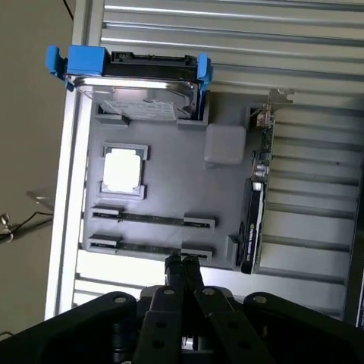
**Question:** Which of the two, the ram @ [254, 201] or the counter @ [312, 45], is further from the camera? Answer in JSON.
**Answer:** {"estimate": "counter"}

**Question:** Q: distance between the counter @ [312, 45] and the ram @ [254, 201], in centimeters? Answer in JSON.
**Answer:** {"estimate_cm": 21.1}

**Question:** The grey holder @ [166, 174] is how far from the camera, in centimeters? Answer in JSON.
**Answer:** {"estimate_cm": 35.8}

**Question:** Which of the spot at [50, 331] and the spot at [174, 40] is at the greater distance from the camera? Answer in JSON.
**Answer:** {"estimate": "spot at [174, 40]"}

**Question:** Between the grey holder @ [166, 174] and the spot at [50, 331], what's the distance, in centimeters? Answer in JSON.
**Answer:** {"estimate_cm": 28.2}

